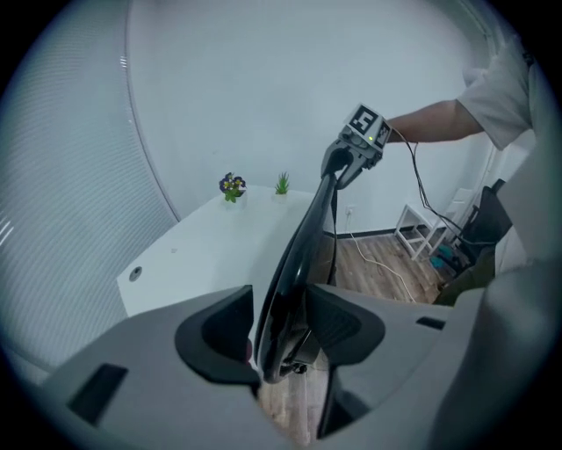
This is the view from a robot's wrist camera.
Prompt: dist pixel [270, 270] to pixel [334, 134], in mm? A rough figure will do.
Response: A straight line from pixel [270, 270] to pixel [334, 134] would be 936 mm long.

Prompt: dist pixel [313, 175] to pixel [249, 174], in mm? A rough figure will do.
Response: A straight line from pixel [313, 175] to pixel [249, 174] would be 481 mm long.

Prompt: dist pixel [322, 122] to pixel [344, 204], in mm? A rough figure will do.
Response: A straight line from pixel [322, 122] to pixel [344, 204] would be 697 mm long.

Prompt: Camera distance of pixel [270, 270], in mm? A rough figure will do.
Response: Pixel [270, 270] appears at a camera distance of 323 mm.

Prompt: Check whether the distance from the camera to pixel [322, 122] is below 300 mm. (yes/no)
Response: No

